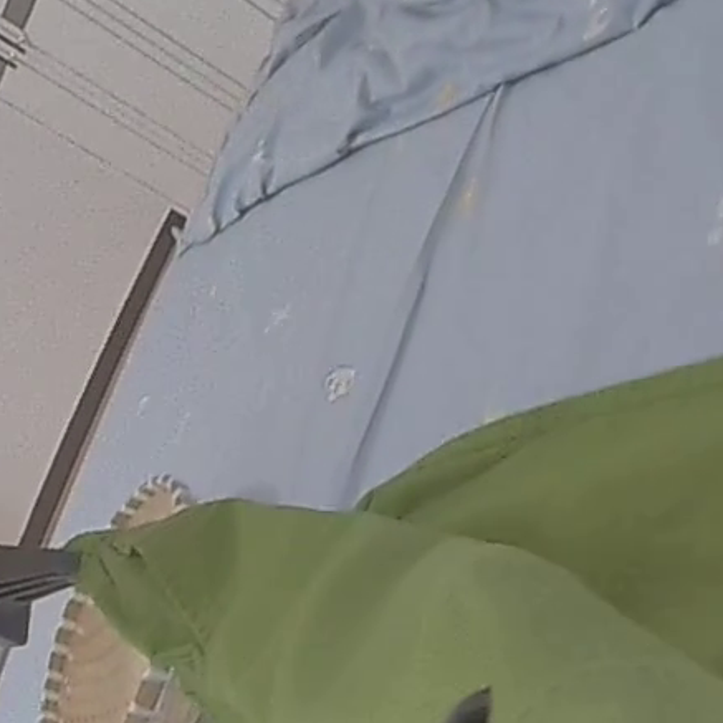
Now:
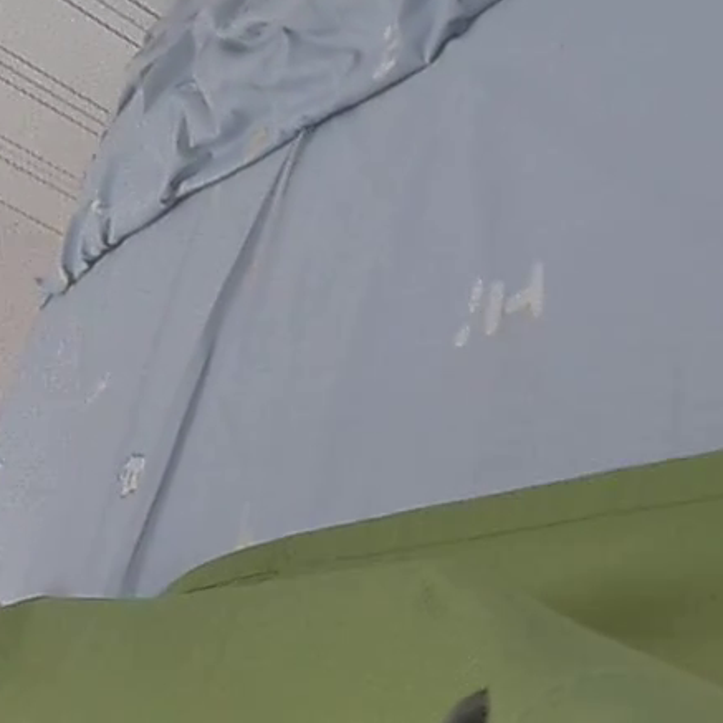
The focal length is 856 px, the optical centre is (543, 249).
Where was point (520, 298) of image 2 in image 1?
out of view
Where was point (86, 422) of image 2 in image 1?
[269, 346]
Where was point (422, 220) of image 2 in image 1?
[655, 152]
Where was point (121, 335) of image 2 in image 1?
[300, 269]
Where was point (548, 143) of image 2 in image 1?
out of view
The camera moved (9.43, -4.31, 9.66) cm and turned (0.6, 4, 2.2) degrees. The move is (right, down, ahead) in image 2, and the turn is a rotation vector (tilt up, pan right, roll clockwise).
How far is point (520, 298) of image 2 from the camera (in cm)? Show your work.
In image 1: out of view, so can't triangulate
Depth by eye ≈ 35.1 cm
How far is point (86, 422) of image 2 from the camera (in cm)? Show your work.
In image 1: (269, 346)
Lens distortion: too large to triangulate
Depth by eye ≈ 75.5 cm
